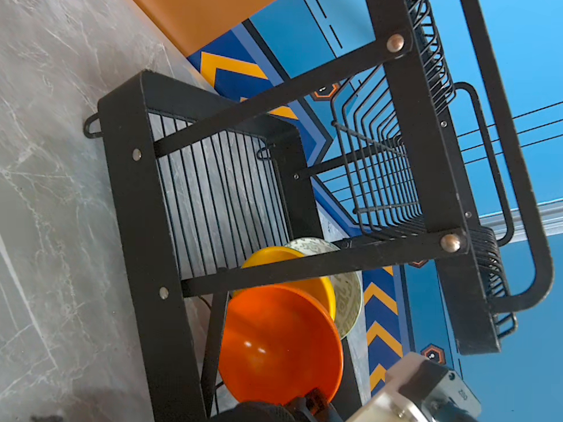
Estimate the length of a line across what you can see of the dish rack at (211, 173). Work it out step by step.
Real size ≈ 25.2 cm
Edge pixels: (121, 239), (513, 122)
Size in the image = √((513 − 121)² + (239 − 122)²) = 409 px
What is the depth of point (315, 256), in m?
0.218
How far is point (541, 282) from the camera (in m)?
0.169
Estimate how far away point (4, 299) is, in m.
0.238
